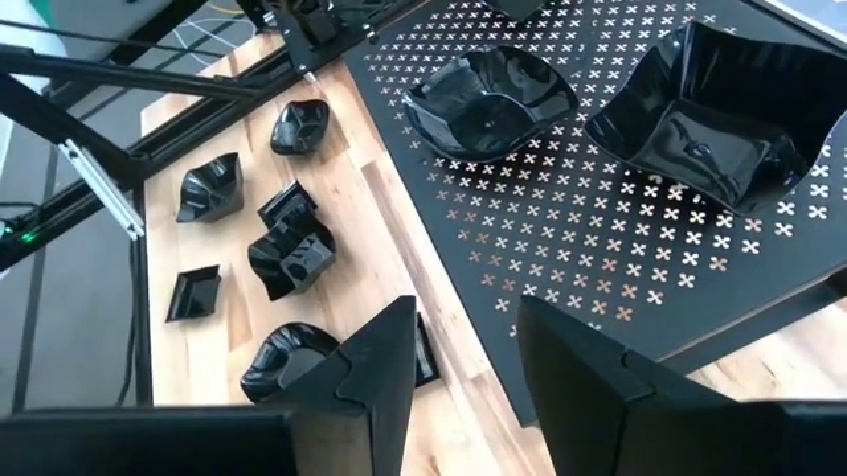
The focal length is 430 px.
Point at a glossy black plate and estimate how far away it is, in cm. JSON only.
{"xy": [719, 118], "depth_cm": 22.2}
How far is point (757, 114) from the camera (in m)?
0.211
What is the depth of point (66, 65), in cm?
50.7
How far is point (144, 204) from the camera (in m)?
0.624
